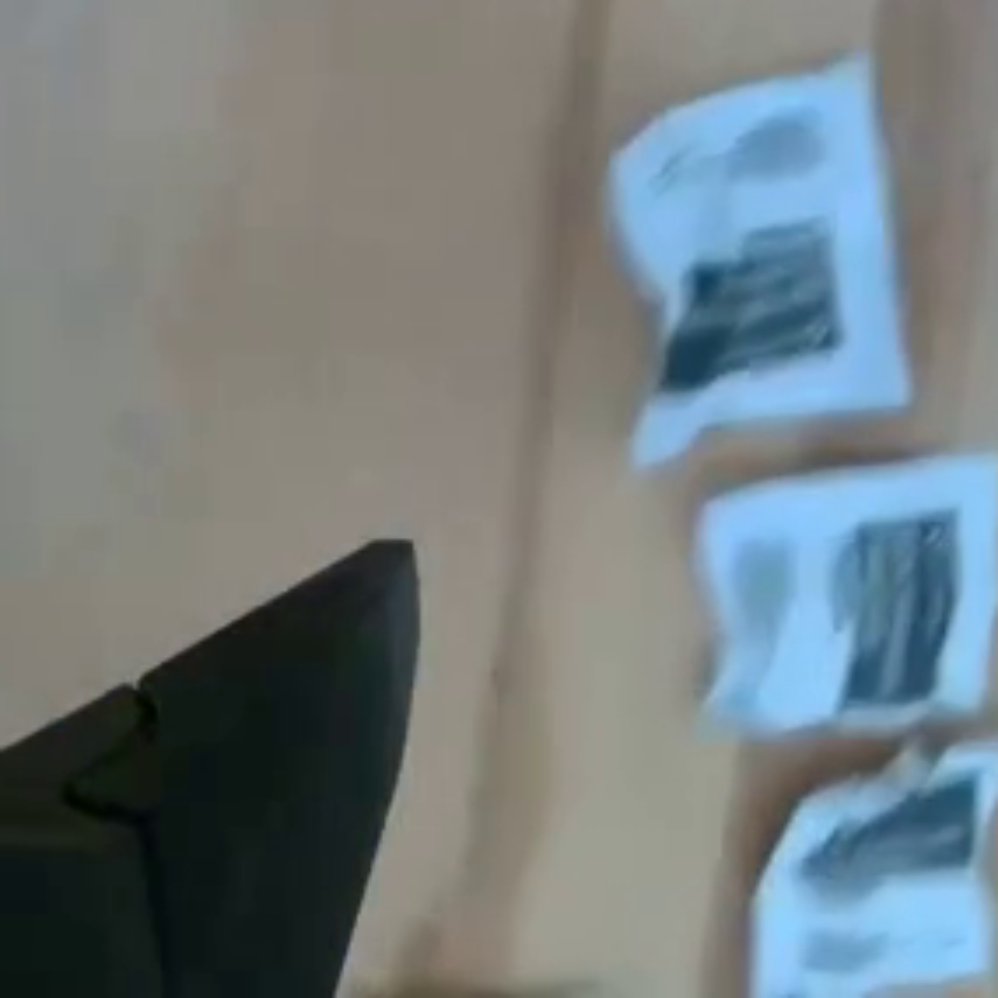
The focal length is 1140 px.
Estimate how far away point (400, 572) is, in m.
0.099
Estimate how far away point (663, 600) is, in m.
0.194
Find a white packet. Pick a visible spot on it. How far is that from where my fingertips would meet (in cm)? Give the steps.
Where the fingertips would meet: pixel (724, 578), depth ≈ 11.0 cm
White packet: pixel (744, 176), depth ≈ 17.6 cm
Ahead = object depth - fingertip depth = 17.6 - 11.0 = 6.6 cm
Right of the fingertips ≈ 0.9 cm
Down from the fingertips ≈ -5.1 cm
Distance = sqrt(ahead^2 + right^2 + down^2) = sqrt(6.6^2 + 0.9^2 + (-5.1)^2) = 8.4 cm
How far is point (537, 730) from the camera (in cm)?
19.7
